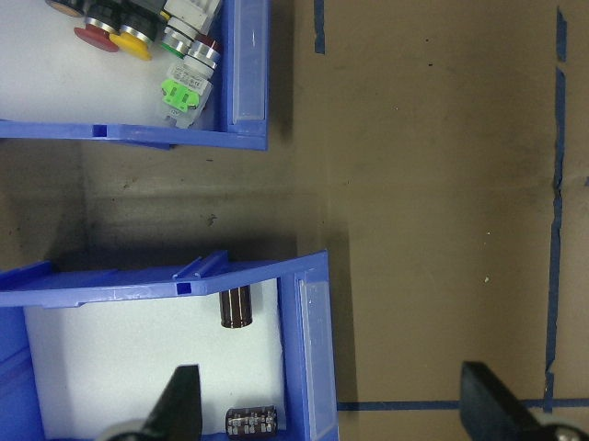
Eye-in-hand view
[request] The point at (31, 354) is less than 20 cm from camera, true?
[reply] no
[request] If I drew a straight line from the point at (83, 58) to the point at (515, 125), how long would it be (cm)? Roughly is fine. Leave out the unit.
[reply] 43
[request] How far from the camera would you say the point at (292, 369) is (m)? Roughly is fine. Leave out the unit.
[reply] 0.40
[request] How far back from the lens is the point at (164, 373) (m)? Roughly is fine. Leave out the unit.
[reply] 0.43
